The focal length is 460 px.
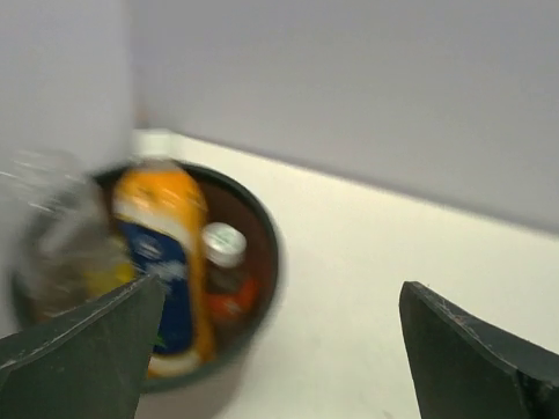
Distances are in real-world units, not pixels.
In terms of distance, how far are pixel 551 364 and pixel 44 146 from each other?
51.7 centimetres

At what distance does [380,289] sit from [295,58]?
0.327 meters

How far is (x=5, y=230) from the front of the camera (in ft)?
1.490

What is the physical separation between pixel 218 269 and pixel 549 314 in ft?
1.683

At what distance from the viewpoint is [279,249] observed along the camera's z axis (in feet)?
1.152

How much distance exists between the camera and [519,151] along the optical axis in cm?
61.7

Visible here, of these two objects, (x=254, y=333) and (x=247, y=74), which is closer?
(x=254, y=333)

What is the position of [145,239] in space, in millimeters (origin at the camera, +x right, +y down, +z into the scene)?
(-99, 22, 340)

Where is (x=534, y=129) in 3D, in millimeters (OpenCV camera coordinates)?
(332, -105, 586)

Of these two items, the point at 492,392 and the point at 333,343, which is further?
the point at 333,343

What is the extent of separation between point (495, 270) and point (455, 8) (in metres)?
0.377

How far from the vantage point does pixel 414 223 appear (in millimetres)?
700

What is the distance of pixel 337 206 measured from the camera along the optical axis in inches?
27.63

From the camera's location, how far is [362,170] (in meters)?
0.718

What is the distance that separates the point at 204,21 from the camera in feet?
1.906

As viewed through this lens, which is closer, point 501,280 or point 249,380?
point 249,380

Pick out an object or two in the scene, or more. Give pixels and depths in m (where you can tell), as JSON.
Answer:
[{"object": "small bottle", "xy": [225, 270], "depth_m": 0.386}, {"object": "clear bottle", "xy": [59, 244]}, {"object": "orange bottle", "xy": [163, 259], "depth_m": 0.341}]

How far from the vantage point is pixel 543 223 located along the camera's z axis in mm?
713
